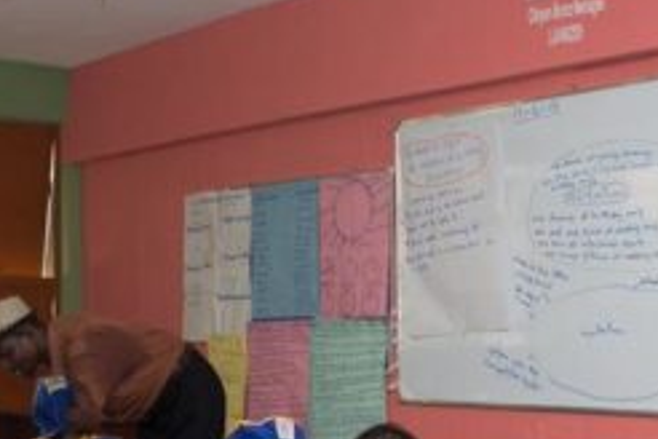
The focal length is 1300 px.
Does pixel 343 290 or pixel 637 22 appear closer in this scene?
pixel 637 22

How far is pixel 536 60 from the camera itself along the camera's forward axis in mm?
4719

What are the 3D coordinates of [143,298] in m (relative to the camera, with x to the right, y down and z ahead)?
(-0.98, 0.42, 6.85)

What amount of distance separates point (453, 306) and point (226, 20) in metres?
2.00

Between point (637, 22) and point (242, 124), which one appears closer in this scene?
point (637, 22)

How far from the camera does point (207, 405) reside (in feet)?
14.3

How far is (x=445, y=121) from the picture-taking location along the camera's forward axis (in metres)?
5.13

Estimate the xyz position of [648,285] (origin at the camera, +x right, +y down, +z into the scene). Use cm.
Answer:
(106, 22, 438)

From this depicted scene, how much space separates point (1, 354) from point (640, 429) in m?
2.20

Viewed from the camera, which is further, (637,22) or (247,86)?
(247,86)

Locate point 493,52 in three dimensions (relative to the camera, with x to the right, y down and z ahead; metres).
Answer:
(0.60, -0.61, 4.88)

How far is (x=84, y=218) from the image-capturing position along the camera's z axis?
733 cm

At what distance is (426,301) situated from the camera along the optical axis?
515 cm

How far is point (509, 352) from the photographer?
483cm

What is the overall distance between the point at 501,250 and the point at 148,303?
2.54m

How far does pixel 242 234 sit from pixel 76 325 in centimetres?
194

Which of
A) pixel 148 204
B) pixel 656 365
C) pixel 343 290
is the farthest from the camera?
pixel 148 204

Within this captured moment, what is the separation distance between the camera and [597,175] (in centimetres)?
456

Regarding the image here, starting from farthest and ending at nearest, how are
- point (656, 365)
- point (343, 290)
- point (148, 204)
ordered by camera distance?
point (148, 204) > point (343, 290) > point (656, 365)

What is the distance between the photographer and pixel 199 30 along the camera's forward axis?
252 inches

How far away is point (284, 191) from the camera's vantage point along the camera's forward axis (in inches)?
232

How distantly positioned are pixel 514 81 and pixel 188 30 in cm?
213

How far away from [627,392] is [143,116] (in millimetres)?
3246
